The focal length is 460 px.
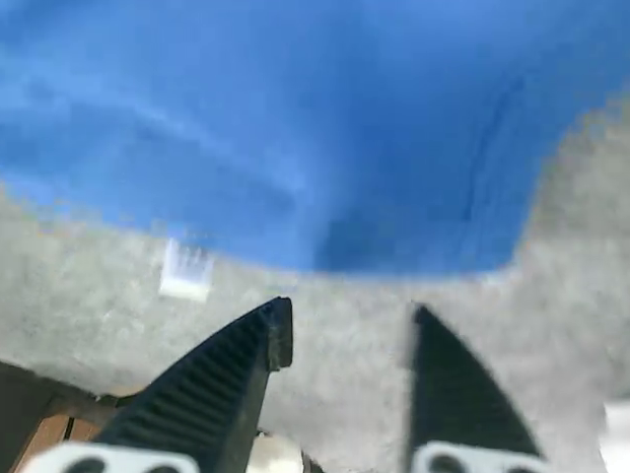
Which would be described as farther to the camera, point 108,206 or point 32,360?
point 32,360

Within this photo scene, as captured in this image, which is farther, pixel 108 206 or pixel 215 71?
pixel 108 206

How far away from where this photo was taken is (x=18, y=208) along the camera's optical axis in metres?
0.158

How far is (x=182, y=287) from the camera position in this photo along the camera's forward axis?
17.5 centimetres

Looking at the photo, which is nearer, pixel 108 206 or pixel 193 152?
pixel 193 152

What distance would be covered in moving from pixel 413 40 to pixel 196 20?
0.049m

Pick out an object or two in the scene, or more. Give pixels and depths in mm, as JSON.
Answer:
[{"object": "small white tag", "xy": [187, 268], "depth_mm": 167}, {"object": "blue shirt", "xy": [293, 125], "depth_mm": 119}]

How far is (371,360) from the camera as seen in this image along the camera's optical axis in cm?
18.8

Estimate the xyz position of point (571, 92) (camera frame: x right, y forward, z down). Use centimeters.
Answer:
(5.8, 10.3, -3.3)

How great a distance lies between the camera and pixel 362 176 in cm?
12.7

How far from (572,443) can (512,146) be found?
17.0 centimetres

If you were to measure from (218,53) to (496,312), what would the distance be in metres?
0.120

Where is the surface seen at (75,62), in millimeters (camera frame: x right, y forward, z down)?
(-60, 117, -44)

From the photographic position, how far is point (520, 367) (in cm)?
17.7

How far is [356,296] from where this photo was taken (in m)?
0.163

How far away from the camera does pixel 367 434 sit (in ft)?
0.763

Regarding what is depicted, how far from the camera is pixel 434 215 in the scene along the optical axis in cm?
13.3

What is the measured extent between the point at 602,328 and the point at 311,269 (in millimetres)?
101
